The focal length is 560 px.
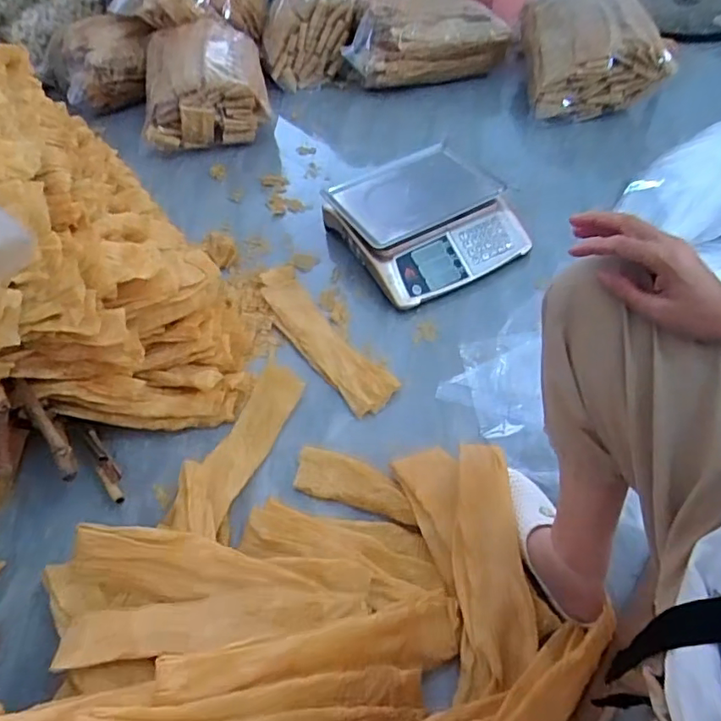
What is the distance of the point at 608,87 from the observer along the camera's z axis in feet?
4.414

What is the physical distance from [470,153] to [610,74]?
0.400 metres

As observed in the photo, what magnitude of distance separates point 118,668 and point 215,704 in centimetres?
19.6

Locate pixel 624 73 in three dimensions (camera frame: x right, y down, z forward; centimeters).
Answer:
(63.1, -68.8, 133.4)

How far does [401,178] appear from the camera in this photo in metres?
1.153

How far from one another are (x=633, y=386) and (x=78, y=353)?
2.335 feet

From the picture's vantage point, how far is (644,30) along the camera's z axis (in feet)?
4.317

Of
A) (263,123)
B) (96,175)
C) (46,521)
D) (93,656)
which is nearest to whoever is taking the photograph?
(93,656)

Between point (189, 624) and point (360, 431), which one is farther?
point (360, 431)

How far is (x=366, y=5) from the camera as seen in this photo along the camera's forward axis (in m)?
1.531

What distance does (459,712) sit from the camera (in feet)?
1.975

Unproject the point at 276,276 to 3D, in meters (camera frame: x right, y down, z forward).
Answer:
(-0.172, -0.172, 1.135)

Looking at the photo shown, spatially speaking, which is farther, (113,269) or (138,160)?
(138,160)

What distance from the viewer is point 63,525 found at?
0.865 m

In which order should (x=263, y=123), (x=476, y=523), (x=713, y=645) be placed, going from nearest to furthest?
(x=713, y=645) < (x=476, y=523) < (x=263, y=123)

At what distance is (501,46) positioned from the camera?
1533mm

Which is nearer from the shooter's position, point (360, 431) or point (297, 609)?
point (297, 609)

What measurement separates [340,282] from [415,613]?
0.686m

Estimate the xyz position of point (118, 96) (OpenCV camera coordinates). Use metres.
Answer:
(-0.699, -0.766, 1.613)

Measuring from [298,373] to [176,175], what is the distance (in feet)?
2.693

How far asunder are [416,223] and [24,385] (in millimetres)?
716

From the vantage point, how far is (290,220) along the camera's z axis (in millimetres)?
1291

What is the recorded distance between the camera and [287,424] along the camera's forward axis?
0.930 metres
